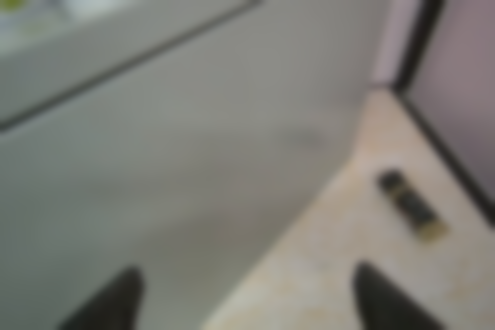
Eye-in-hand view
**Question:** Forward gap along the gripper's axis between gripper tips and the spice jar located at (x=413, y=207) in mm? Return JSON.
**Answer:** {"result_mm": 197}

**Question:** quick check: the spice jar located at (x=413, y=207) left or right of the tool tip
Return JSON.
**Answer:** {"result": "right"}

